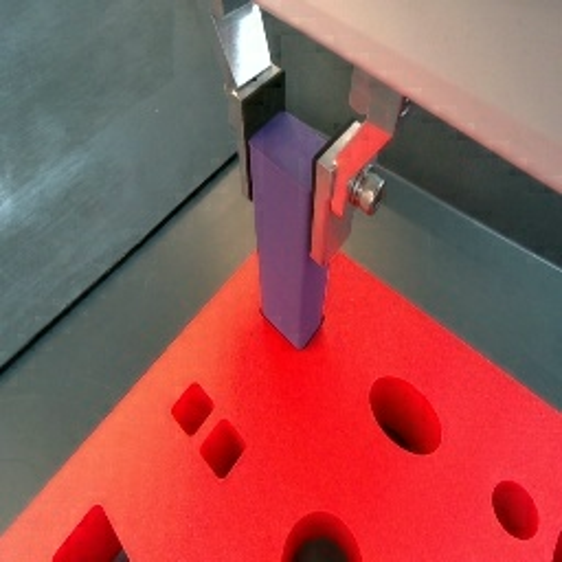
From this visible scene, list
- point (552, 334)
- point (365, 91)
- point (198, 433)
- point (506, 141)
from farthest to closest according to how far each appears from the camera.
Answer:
point (552, 334)
point (198, 433)
point (365, 91)
point (506, 141)

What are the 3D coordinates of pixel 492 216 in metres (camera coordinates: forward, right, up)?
(0.278, 0.179, 0.040)

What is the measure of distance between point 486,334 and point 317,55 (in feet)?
0.797

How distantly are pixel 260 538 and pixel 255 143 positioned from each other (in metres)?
0.128

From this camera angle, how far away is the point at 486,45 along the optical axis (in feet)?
0.199

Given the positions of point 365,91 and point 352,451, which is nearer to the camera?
point 365,91

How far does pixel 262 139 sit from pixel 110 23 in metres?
0.274

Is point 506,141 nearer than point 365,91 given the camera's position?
Yes

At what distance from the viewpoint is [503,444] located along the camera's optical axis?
0.161 meters

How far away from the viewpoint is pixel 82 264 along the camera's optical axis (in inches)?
11.50

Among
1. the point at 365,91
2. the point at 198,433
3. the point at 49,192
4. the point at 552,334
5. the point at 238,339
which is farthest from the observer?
the point at 49,192

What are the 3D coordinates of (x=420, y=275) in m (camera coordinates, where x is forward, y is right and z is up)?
(0.271, 0.115, 0.003)

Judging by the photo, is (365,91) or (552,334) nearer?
(365,91)

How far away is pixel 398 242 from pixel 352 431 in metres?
0.157

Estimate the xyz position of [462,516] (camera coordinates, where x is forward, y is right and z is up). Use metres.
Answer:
(0.149, 0.082, -0.078)

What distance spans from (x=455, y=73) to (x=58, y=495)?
21.0 centimetres

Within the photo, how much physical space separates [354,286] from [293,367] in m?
0.056

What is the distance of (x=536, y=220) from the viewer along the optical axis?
0.258 m

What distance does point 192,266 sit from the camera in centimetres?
29.9

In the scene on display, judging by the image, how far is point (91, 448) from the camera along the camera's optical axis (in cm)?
18.0

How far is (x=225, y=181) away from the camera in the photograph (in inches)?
13.68

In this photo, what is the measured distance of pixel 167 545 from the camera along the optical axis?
0.509 feet

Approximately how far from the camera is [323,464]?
16.5 centimetres
